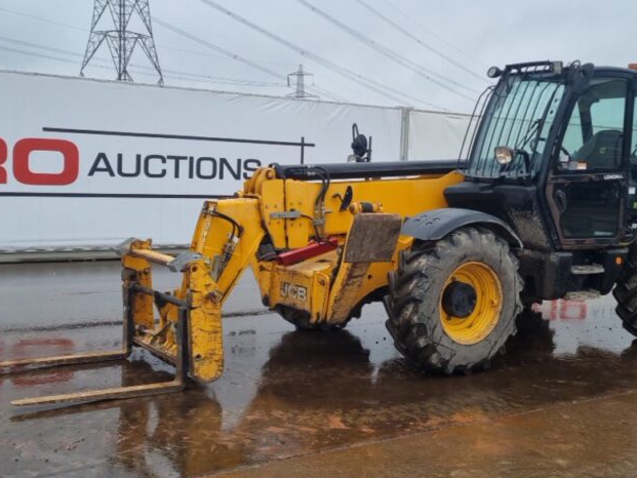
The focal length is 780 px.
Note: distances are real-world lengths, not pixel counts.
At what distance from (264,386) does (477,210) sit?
8.19ft

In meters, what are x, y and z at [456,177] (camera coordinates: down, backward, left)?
(-0.58, -7.31, -1.30)

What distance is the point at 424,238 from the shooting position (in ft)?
19.2

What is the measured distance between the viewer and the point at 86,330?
785 centimetres

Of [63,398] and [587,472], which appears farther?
[63,398]

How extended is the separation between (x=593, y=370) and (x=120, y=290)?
6.33 metres

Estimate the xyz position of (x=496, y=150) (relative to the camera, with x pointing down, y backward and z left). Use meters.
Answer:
(-0.74, -6.44, -1.48)

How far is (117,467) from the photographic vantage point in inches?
166

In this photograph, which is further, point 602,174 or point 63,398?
point 602,174

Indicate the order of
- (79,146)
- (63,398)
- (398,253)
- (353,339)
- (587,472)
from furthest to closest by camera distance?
(79,146) → (353,339) → (398,253) → (63,398) → (587,472)

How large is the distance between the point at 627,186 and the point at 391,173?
85.6 inches

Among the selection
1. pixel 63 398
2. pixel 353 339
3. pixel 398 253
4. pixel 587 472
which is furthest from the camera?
pixel 353 339

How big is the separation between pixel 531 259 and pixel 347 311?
173 centimetres

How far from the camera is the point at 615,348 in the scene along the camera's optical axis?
7383 millimetres

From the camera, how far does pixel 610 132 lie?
6.98 m

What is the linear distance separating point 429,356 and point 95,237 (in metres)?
8.93

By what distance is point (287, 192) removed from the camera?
6456 mm

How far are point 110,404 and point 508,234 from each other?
338 cm

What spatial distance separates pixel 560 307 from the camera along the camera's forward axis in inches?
378

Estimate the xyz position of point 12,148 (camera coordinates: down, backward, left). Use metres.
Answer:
(-1.45, -12.63, 4.86)

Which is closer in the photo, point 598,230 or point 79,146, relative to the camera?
point 598,230

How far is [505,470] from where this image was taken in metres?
4.27

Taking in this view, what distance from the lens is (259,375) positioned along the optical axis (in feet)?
20.1
